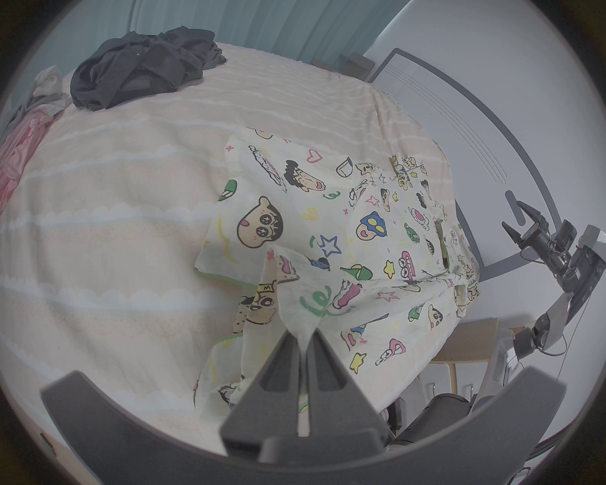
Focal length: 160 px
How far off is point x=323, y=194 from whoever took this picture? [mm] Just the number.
201
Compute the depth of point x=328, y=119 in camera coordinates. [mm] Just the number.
340
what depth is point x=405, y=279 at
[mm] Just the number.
201
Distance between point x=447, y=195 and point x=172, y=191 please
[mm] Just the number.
722
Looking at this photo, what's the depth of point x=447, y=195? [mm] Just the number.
445
